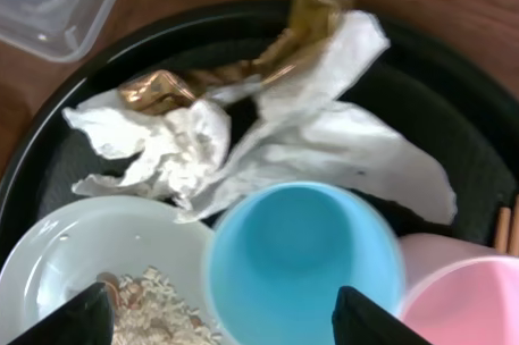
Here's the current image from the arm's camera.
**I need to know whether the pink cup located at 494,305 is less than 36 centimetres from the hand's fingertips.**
Yes.

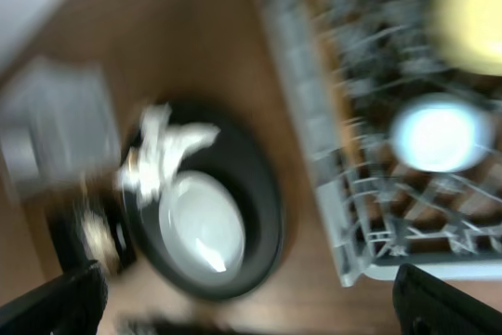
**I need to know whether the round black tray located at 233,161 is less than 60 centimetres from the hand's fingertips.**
Yes.

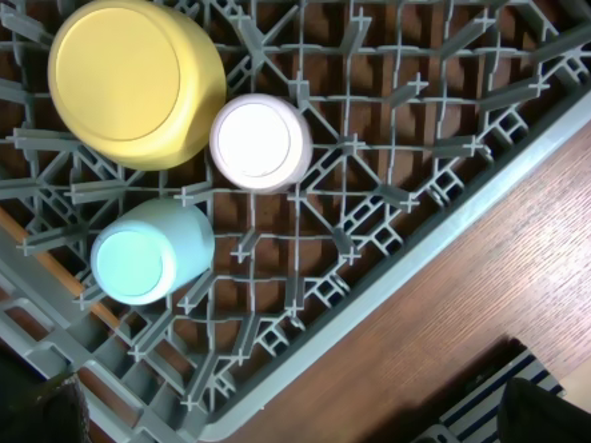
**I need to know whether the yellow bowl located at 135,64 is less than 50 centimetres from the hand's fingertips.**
Yes.

